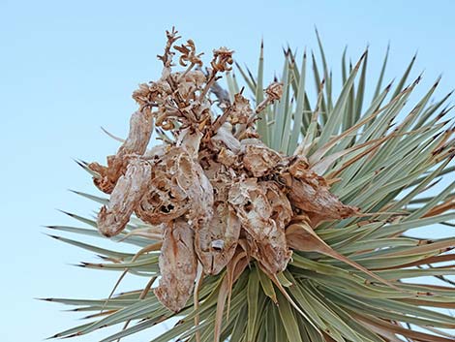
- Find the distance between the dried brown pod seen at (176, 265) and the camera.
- ~728 millimetres
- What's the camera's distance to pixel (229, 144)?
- ~805 millimetres
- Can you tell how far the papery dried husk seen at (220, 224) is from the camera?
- ~760 millimetres
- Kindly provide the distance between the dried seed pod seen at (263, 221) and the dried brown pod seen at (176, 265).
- ~73 millimetres
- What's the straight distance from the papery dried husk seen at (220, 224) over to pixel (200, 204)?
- ~35 millimetres
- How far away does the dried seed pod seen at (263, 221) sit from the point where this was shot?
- ~747 millimetres
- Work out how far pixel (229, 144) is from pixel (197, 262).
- ~107 millimetres
